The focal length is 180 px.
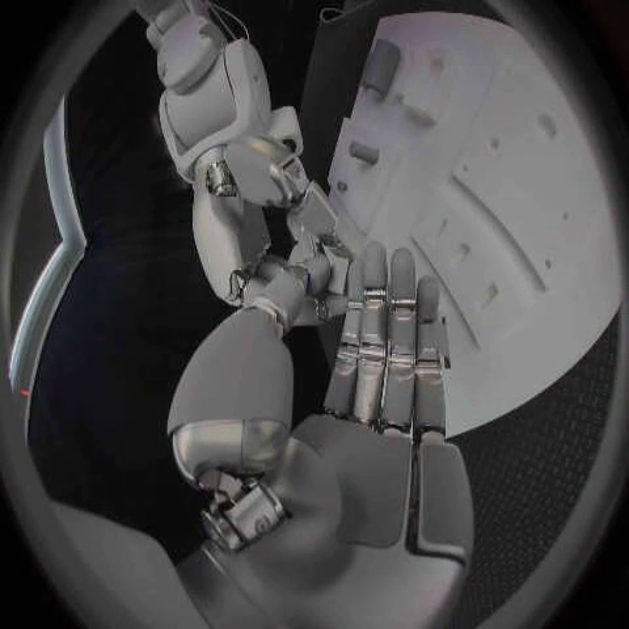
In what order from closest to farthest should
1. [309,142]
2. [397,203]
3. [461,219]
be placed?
[461,219], [397,203], [309,142]

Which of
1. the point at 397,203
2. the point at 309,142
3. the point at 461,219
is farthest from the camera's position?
the point at 309,142

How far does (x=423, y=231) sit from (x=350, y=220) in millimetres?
141

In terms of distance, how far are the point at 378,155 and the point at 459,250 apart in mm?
134

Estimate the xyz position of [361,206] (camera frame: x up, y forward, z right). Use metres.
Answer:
(0.119, 0.223, 0.060)

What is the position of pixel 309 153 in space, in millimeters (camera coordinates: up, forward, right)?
(325, 380, -19)

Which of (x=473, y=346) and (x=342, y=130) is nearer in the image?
(x=473, y=346)

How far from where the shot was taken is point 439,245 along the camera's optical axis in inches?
5.24

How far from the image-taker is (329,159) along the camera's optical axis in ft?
0.99

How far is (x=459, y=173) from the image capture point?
0.10 metres

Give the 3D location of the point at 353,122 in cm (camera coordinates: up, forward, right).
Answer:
(23.5, 20.8, 5.5)

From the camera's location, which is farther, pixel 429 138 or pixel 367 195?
pixel 367 195

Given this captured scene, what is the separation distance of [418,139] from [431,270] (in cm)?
11.3

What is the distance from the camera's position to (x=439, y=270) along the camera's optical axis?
0.448 feet

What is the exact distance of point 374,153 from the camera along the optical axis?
173mm

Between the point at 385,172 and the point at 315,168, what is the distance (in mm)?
255

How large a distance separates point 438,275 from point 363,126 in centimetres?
19.9

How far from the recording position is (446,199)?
4.70 inches

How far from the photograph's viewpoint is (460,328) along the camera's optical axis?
0.13m

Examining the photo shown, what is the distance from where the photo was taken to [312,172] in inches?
15.05

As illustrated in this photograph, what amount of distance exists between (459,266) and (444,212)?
1.60 inches

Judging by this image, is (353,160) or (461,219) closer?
(461,219)

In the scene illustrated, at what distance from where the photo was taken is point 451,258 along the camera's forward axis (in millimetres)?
124
